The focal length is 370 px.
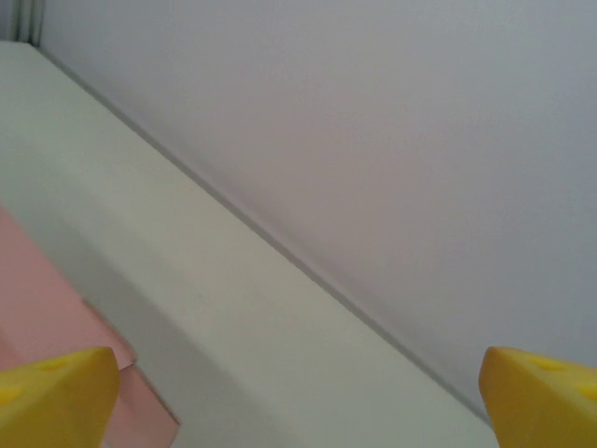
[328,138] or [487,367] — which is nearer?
[487,367]

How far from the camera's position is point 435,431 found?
48.6 cm

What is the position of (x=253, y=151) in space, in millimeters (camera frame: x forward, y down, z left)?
(605, -119, 78)

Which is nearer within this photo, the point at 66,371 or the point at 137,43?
the point at 66,371

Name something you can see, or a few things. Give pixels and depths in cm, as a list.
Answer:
- paper box (56, 308): 18.8 cm

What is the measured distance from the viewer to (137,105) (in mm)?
678

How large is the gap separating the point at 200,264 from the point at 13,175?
25.1cm

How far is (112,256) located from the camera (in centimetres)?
43.1

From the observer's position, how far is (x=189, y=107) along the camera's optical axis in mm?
628

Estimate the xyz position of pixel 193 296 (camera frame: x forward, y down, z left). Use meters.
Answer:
(0.449, 0.090, 0.132)

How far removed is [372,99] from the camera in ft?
1.61

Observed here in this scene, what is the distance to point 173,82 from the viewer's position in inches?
24.59

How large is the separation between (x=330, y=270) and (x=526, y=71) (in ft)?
1.27

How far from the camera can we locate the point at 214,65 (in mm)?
579

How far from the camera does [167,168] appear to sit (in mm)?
613

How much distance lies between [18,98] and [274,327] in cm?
51.9

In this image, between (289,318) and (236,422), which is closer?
(236,422)

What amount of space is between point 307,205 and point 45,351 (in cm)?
45.6
